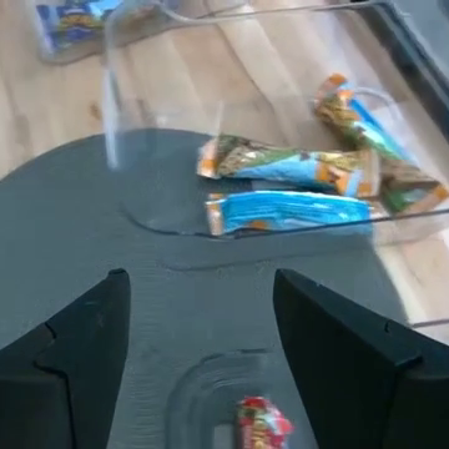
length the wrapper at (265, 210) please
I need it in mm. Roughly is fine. 117mm
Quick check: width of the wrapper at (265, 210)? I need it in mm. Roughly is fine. 28mm
